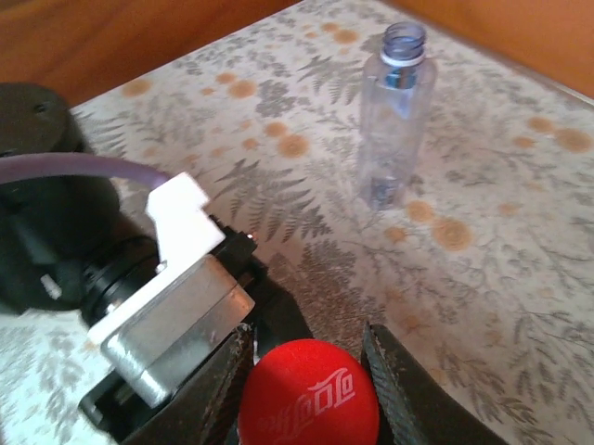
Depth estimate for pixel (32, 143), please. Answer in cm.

13

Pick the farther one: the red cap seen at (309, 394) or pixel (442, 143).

pixel (442, 143)

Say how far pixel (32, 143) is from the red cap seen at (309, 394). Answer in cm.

13

